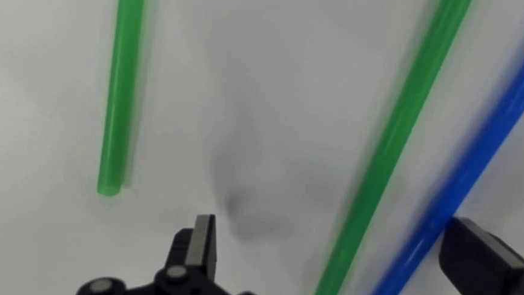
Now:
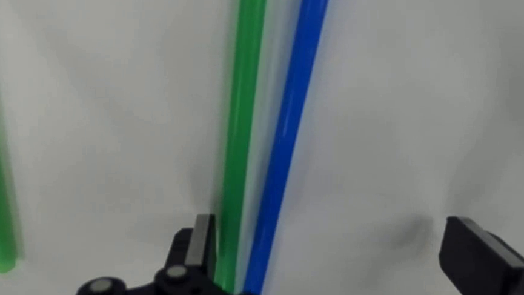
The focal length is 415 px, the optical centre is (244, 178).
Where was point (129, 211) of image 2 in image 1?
[247, 158]
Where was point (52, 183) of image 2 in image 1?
[180, 113]
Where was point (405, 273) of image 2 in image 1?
hidden
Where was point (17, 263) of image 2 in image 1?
[122, 190]
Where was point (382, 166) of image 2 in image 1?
out of view
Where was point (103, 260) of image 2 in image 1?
[206, 205]
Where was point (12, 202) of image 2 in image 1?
[136, 125]
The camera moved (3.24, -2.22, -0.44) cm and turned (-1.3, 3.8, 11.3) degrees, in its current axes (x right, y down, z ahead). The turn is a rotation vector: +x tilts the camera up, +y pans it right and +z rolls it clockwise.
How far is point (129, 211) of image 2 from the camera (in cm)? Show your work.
Match in image 1: (247, 158)
Lens distortion: small
With the camera's turn undone = (247, 158) rotated by (1.3, -3.8, -11.3) degrees = (215, 151)
Disparity in x = 215 − 129 = 86 px
Pixels from centre = 215 − 244 = -29 px
Depth = (focal length × move right − pixels from centre × move ahead) / disparity = (415 × 3.24 − (-29) × (-0.44)) / 86 = (1344.6 − 12.76) / 86 = 1331.84 / 86 = 15.5 cm
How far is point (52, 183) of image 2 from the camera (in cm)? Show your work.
Match in image 1: (180, 113)
Lens distortion: small
With the camera's turn undone = (180, 113) rotated by (1.3, -3.8, -11.3) degrees = (139, 119)
Disparity in x = 139 − 52 = 87 px
Pixels from centre = 139 − 244 = -105 px
Depth = (focal length × move right − pixels from centre × move ahead) / disparity = (415 × 3.24 − (-105) × (-0.44)) / 87 = (1344.6 − 46.2) / 87 = 1298.4 / 87 = 14.9 cm
